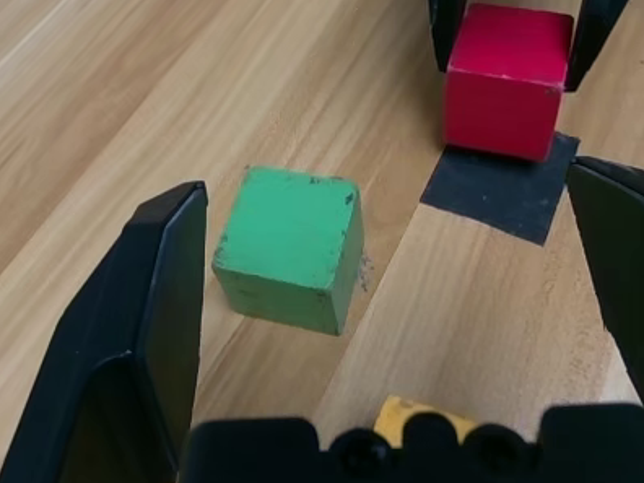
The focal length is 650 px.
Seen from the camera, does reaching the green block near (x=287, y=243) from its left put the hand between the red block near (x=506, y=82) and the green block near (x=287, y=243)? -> No.
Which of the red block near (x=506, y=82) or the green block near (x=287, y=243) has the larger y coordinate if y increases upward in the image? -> The red block.
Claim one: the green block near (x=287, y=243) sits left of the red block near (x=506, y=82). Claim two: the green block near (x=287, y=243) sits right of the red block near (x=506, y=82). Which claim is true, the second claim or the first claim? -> The first claim.
